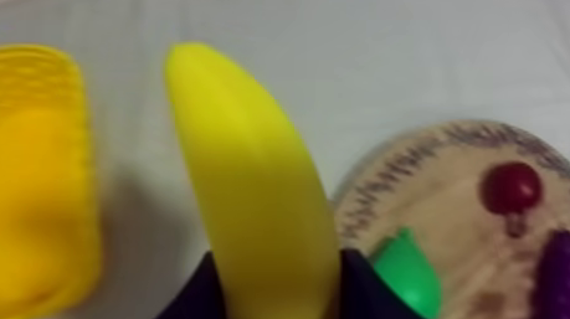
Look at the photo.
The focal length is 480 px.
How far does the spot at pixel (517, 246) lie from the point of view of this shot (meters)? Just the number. 0.430
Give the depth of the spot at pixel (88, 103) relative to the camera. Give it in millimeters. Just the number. 460
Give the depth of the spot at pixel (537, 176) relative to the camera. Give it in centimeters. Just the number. 40.1
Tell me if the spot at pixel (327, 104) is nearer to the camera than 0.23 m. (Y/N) N
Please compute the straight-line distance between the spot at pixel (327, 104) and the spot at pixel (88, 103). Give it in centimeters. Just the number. 24.1
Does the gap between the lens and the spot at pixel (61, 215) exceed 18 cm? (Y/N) Y
